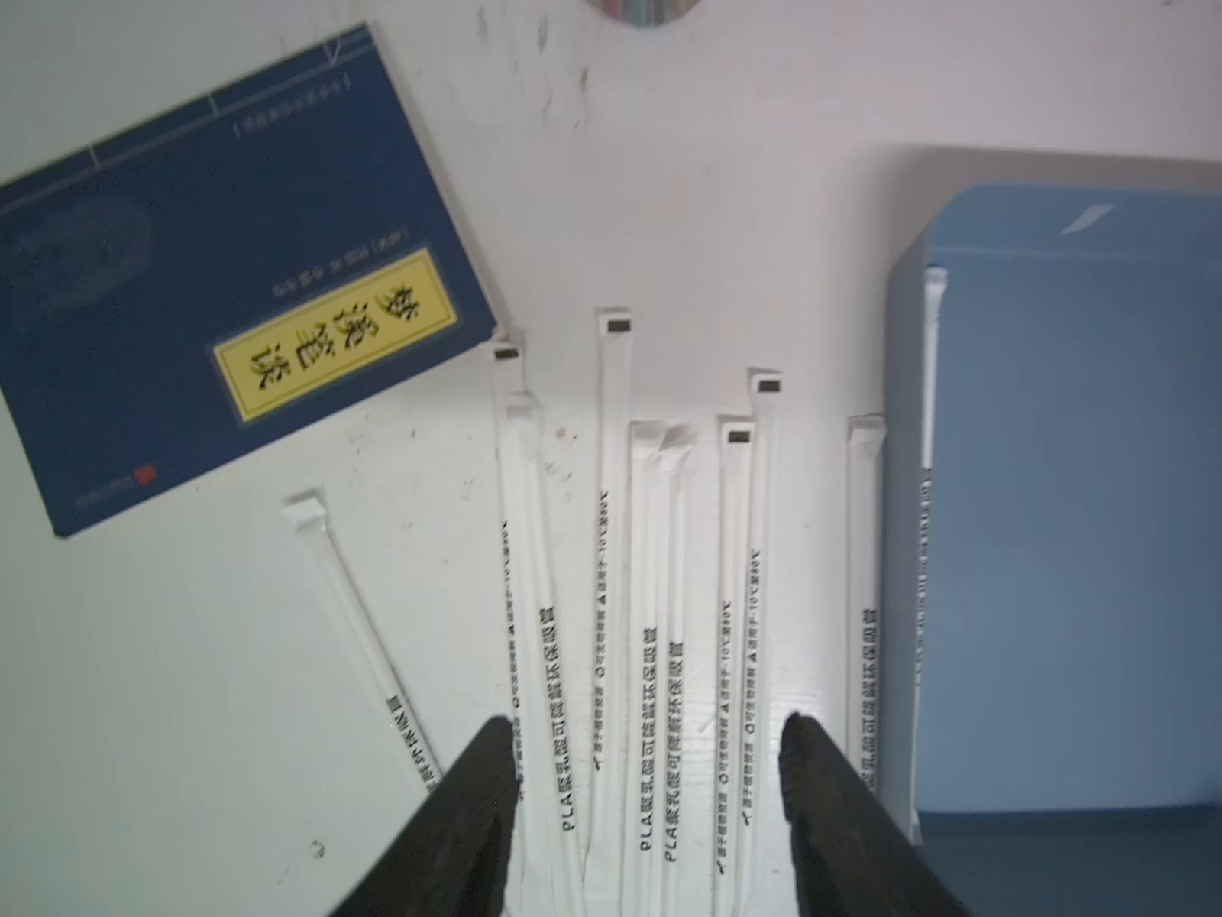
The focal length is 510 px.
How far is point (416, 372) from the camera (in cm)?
20.6
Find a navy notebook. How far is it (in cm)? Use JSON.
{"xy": [220, 275], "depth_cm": 20.2}
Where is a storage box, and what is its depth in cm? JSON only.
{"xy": [1126, 766], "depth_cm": 23.3}
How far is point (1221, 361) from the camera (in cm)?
23.4
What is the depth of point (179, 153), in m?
0.203
